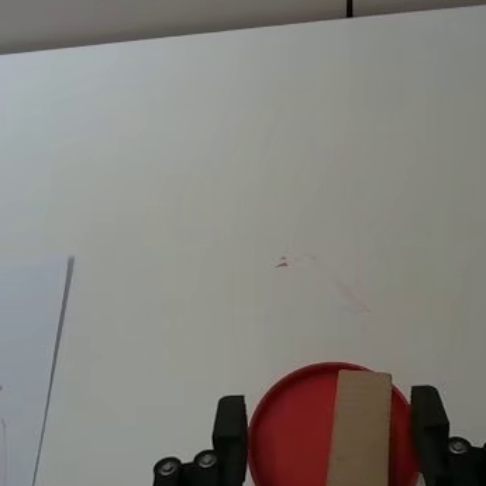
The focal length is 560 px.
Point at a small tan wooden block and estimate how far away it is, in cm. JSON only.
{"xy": [361, 431], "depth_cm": 16.2}
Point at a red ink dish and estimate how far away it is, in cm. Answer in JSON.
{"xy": [292, 420], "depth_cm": 21.4}
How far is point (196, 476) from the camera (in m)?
0.143
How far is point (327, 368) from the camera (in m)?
0.223
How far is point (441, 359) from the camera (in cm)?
23.2
